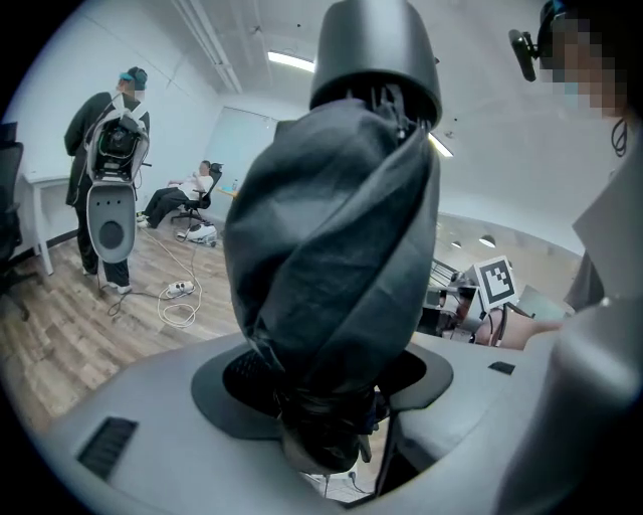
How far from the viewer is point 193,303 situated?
0.97 meters

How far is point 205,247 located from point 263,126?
2633 mm

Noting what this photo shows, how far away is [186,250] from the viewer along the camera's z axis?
1.51 metres

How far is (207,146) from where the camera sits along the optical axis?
2261mm

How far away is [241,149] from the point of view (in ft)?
8.09

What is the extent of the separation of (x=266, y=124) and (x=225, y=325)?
3532mm

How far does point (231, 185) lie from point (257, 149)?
89.7cm

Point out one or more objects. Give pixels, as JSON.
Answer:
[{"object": "folded black umbrella", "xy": [331, 251]}]

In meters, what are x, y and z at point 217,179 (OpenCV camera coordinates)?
(-1.881, -1.366, 2.236)

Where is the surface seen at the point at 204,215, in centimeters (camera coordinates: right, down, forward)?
(-230.5, -78.1, 248.1)

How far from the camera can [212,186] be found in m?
2.16

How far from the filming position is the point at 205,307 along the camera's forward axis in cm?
100.7

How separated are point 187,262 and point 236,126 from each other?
2.88 m

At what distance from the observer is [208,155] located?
233.8cm

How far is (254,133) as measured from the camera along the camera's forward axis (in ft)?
7.95
